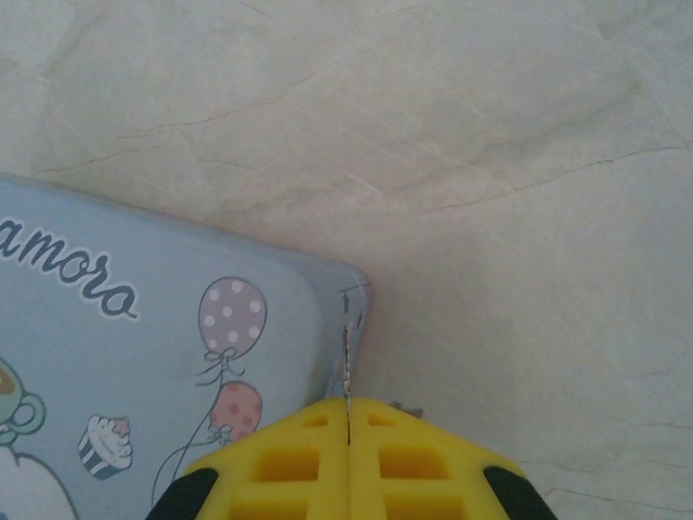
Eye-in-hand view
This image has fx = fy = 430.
The camera is separated from the surface at x=232, y=454 by 0.07 m.
From the viewpoint of this photo, the surface at x=49, y=74 is 0.19 m away.
Along the camera's viewing axis, the surface at x=441, y=205 is 0.15 m out.
Along the camera's viewing axis, the surface at x=611, y=72 is 0.14 m out.
Measured in 3D, the distance from the surface at x=441, y=205 to the surface at x=611, y=72 is 0.07 m.
The surface at x=597, y=434 sits 0.14 m from the camera.
Seen from the camera, the surface at x=131, y=160 lies at a depth of 0.18 m.
In the real scene, the surface at x=232, y=454 and the surface at x=131, y=160 are separated by 0.15 m, point to point.
